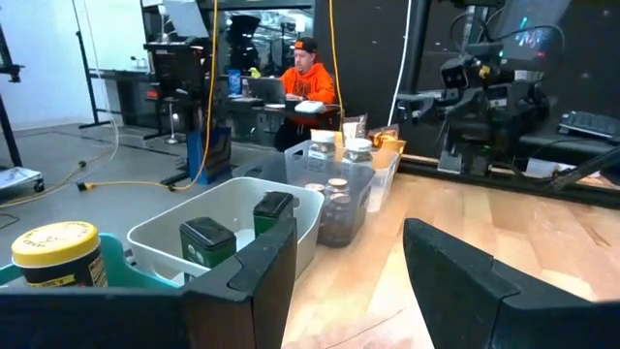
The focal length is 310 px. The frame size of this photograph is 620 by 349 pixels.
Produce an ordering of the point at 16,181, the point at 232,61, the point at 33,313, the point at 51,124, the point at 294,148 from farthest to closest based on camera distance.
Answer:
the point at 51,124 > the point at 232,61 > the point at 16,181 > the point at 294,148 > the point at 33,313

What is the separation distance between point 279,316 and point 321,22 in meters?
2.40

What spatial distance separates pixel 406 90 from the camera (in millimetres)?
1166

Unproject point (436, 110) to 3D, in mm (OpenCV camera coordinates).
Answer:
(232, -128, 588)

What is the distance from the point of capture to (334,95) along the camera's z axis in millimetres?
2175

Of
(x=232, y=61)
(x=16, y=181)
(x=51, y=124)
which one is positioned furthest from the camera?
(x=51, y=124)

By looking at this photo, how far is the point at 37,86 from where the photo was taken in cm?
372.2

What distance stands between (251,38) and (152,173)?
168.9cm

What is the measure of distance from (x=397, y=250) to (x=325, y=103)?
1849mm

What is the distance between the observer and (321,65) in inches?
85.66

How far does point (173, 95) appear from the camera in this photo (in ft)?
8.03

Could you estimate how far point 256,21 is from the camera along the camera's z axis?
3.22 m

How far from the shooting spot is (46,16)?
3604mm

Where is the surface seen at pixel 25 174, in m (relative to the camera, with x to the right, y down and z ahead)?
(-2.297, -0.032, 2.482)

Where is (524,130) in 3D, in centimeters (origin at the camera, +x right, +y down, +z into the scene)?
(63.5, -14.3, 93.4)

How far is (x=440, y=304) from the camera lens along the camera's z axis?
7.9 cm

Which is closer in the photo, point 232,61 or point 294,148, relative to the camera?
point 294,148

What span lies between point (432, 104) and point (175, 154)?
3513mm

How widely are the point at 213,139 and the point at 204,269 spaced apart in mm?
2710

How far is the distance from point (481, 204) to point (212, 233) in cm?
51.7

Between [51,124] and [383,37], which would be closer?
[383,37]

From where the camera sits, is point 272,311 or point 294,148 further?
point 294,148

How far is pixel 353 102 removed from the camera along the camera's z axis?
2231 millimetres
